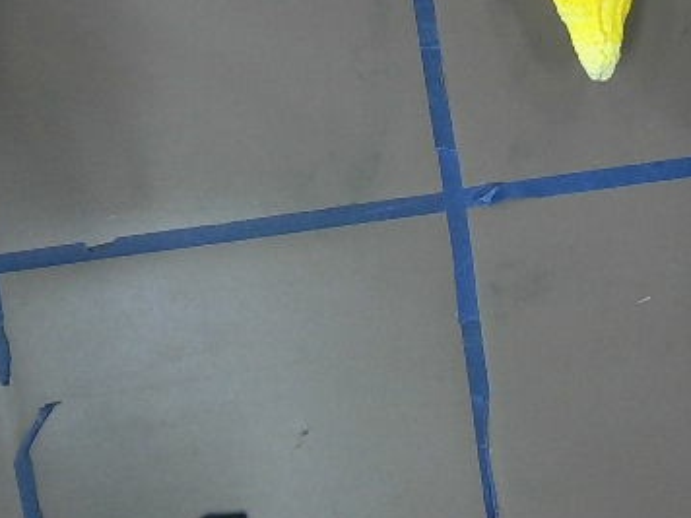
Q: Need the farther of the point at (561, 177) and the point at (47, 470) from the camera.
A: point at (47, 470)
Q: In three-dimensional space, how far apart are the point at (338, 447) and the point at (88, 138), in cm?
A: 20.4
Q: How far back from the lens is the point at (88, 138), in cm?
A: 47.1
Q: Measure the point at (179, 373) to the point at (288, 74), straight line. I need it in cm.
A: 16.6
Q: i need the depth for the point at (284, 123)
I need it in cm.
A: 45.4
